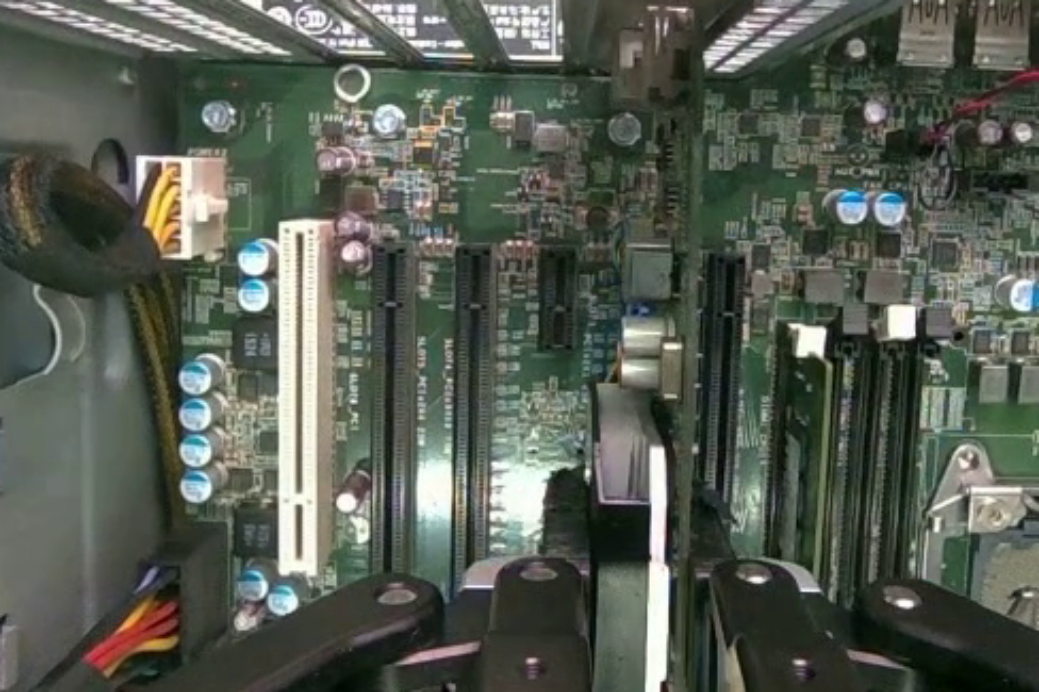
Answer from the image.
Q1. Looking at the picture, would you say the white connector is left or right of the green motherboard at <505, 186>?
[a] left
[b] right
A1. [a] left

Q2. Does the white connector have a width above 30mm?
[a] No
[b] Yes
A2. [a] No

Q3. The white connector won't move. To reach it, does the green motherboard at <505, 186> go up or down in the image?
[a] down
[b] up
A3. [a] down

